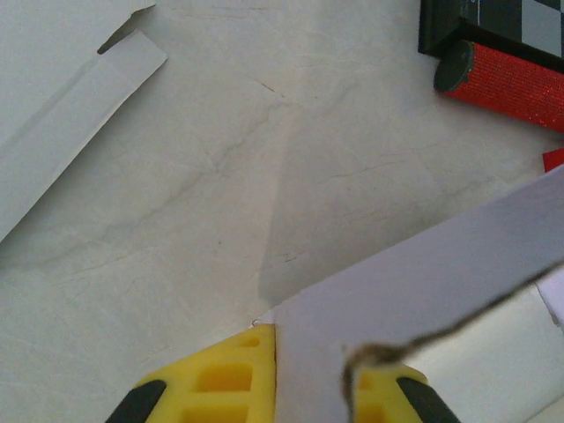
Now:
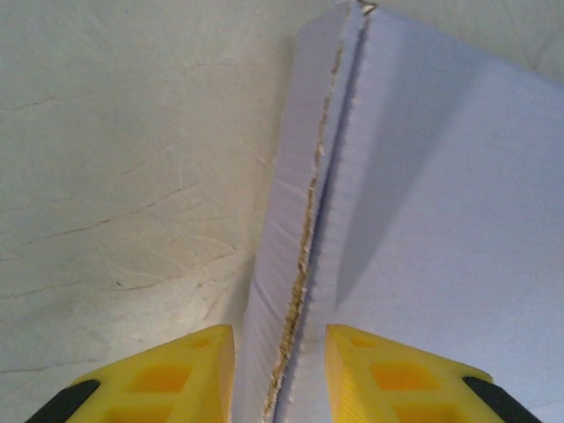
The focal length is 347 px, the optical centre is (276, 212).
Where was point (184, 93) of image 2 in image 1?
[227, 336]
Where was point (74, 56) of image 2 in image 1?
[179, 326]
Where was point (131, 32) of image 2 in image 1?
[204, 311]
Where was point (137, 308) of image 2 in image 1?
out of view
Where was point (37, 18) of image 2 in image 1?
[166, 313]
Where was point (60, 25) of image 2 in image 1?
[175, 314]
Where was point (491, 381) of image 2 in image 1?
on the gripper
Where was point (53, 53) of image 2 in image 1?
[171, 326]
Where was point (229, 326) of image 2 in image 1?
on the gripper
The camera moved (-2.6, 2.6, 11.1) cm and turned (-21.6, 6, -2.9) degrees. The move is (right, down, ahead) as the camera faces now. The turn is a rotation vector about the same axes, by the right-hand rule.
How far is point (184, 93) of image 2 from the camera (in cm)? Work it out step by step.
In image 1: (227, 336)
Lens distortion: small
Corrected for the turn = (227, 336) rotated by (21.6, -6, 2.9) degrees = (190, 198)
Parallax in y = 198 − 93 = 105 px
Pixels from centre = 198 − 212 = -14 px
Depth = (focal length × move down − pixels from centre × move ahead) ÷ parallax = (347 × 2.6 − (-14) × 11.1) ÷ 105 = (902.2 − (-155.4)) ÷ 105 = 1057.6 ÷ 105 = 10.1 cm
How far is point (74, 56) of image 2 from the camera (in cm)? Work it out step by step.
In image 1: (179, 326)
Lens distortion: small
Corrected for the turn = (179, 326) rotated by (21.6, -6, 2.9) degrees = (141, 187)
Parallax in y = 187 − 56 = 131 px
Pixels from centre = 187 − 212 = -25 px
Depth = (focal length × move down − pixels from centre × move ahead) ÷ parallax = (347 × 2.6 − (-25) × 11.1) ÷ 131 = (902.2 − (-277.5)) ÷ 131 = 1179.7 ÷ 131 = 9.0 cm
